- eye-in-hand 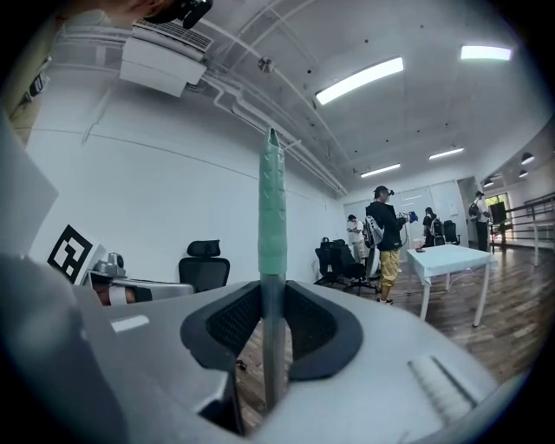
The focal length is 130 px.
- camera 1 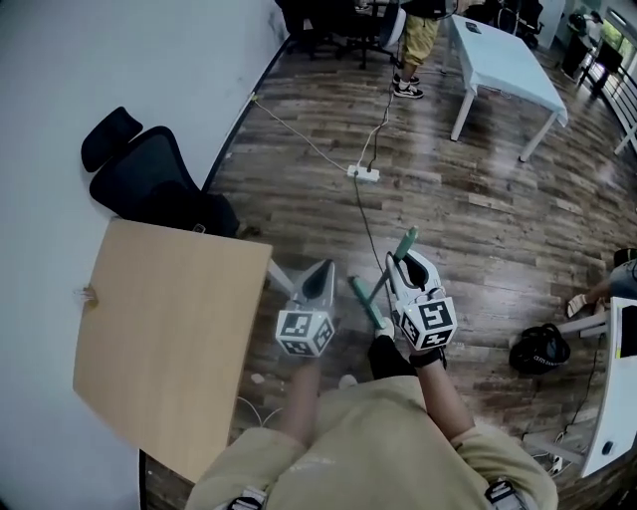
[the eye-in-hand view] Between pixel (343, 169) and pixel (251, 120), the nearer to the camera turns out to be pixel (251, 120).
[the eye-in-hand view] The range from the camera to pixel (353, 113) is 2.20 meters.
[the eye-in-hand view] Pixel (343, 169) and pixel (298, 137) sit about 2.72 meters from each other.
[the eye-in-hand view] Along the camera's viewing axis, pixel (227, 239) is 1.54 meters out.
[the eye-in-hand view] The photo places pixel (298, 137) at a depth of 2.54 meters.
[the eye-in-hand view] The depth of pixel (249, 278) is 1.65 meters.
